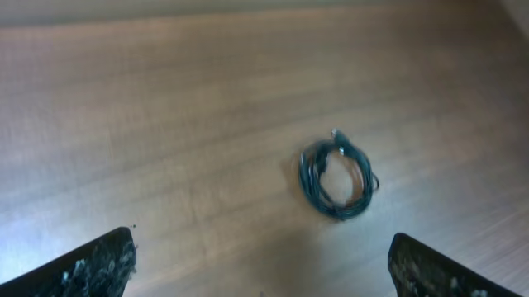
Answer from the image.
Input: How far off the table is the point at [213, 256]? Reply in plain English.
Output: It's 0.000m up.
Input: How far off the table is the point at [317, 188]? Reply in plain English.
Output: It's 0.016m up.
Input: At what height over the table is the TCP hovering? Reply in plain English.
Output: The tips are 0.263m up.
